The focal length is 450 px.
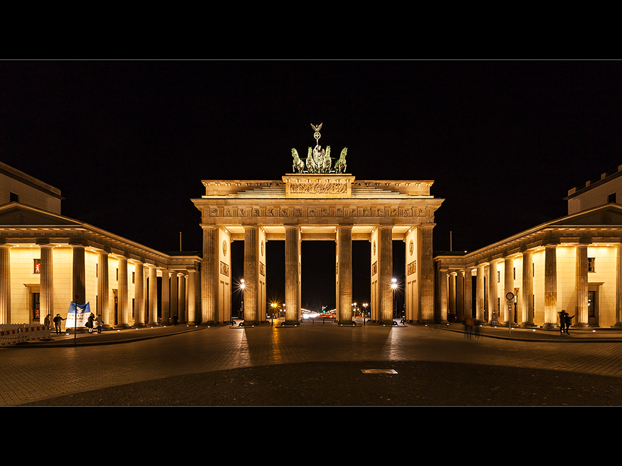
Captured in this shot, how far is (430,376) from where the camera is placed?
42.2ft

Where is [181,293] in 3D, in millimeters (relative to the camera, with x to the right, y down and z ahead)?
(-16998, 7984, 58989)

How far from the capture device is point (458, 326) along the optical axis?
43272mm

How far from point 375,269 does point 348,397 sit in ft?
149

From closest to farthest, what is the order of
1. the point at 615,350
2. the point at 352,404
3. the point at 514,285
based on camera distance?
the point at 352,404, the point at 615,350, the point at 514,285

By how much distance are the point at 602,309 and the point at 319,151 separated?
3135 centimetres

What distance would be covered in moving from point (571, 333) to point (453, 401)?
26.9 m

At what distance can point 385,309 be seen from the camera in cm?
4860

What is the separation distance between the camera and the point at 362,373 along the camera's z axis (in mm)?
13449

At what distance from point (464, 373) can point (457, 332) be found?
22980 millimetres

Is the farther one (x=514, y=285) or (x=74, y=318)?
(x=514, y=285)

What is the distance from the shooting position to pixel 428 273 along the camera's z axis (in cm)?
4912

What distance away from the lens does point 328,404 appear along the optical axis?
9492mm

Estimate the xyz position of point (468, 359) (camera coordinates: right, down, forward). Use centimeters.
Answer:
(597, 479, 1691)

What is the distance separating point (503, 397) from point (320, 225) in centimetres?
4030

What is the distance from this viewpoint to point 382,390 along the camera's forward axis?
10831 mm

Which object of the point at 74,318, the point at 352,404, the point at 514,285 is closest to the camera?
the point at 352,404

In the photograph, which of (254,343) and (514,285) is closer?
(254,343)

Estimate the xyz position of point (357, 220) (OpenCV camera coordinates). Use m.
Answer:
(5.18, -1.43, 49.89)

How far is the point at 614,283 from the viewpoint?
39.2 metres

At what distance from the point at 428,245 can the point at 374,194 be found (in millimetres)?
8209

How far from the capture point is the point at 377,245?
52.2 m

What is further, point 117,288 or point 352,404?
point 117,288
